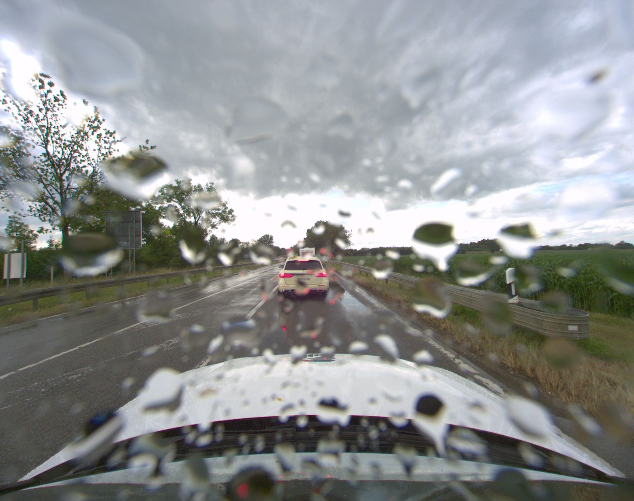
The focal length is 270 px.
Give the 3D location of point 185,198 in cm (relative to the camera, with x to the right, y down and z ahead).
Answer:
(-1440, -555, 2868)

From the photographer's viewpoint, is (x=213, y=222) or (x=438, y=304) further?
(x=213, y=222)

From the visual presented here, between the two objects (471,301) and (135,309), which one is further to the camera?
(135,309)

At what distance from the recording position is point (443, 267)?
21.7m

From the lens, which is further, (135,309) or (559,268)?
(559,268)

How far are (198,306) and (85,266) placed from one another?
32.5 m

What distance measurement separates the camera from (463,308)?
20.7ft

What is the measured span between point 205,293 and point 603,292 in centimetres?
1497

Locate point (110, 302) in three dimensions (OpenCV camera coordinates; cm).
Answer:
(-777, 193, 976)

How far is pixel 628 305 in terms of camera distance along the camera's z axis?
9093mm

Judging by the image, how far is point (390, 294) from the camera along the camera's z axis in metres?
8.94

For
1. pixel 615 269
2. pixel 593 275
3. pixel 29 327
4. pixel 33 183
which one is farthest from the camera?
pixel 33 183

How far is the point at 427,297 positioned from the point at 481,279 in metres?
12.6

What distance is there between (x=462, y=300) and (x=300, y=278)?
4.86 metres

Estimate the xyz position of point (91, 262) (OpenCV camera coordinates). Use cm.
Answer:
(-2695, 137, 3103)

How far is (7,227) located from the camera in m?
25.1

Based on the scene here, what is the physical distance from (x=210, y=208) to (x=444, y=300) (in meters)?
27.0

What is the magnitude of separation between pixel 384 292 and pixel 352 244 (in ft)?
201

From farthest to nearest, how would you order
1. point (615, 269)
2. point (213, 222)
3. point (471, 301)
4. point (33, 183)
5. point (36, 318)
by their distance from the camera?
1. point (213, 222)
2. point (33, 183)
3. point (615, 269)
4. point (36, 318)
5. point (471, 301)

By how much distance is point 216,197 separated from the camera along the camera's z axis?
3045cm

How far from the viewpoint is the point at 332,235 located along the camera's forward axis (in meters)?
64.6

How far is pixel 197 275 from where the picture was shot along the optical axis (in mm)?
22236

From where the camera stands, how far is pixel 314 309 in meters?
8.64
